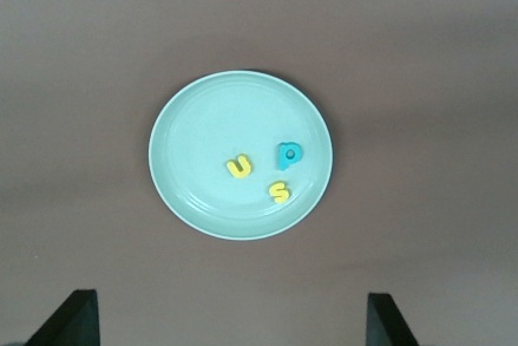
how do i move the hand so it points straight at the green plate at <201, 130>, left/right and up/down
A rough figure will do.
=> Left: 6 centimeters / up: 3 centimeters.
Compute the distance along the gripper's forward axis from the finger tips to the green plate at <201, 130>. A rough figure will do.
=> 34 centimeters.
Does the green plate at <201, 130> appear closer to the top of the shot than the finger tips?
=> Yes.
